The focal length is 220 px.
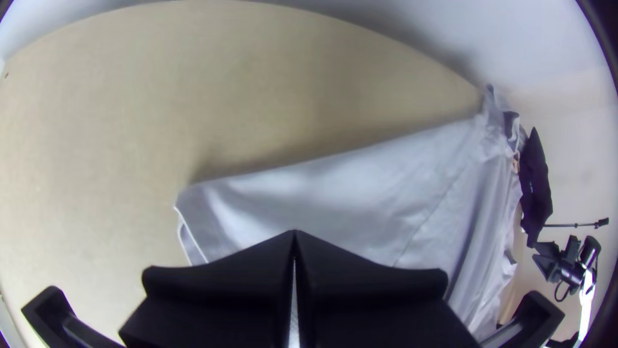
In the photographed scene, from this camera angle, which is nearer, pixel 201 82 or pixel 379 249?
pixel 201 82

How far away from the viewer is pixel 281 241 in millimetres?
85

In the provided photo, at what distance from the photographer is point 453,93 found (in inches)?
9.40

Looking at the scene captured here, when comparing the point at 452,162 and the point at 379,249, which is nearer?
the point at 379,249

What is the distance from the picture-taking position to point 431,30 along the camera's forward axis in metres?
0.325

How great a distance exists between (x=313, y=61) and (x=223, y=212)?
130 mm

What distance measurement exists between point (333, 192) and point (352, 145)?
0.130 feet

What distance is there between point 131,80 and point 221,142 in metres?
0.081

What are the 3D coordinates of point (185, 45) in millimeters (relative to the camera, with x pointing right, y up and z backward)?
(-76, 94, -123)

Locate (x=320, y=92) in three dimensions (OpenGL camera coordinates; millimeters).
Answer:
(20, 64, -157)

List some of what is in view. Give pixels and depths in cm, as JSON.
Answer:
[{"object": "shirt", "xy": [347, 200], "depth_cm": 15.7}]

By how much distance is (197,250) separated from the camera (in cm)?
11.9

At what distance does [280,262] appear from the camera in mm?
63

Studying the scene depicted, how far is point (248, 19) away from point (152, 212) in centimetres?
15.6

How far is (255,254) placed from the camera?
0.069 metres

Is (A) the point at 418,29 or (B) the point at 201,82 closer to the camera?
(B) the point at 201,82

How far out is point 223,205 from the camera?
127 mm

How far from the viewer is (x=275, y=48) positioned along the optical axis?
146 mm
